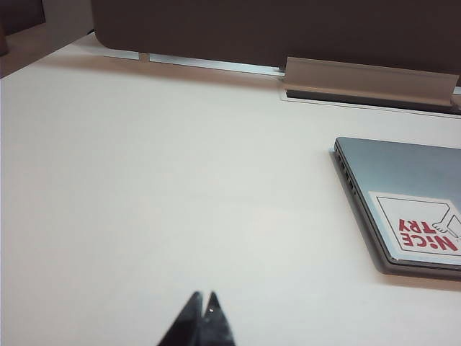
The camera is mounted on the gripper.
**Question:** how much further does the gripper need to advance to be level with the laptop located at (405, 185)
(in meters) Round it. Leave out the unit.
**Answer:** 0.26

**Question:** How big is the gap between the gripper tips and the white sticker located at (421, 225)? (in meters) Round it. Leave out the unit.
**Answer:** 0.29

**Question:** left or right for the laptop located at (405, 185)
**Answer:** right

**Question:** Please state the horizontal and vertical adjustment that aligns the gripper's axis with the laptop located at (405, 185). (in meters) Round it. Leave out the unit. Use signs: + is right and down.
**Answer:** [0.20, 0.11]

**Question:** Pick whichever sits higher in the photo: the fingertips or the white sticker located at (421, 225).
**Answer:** the white sticker located at (421, 225)

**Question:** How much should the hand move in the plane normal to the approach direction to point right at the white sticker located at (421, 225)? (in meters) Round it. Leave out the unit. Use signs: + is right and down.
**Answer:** [0.19, 0.12]

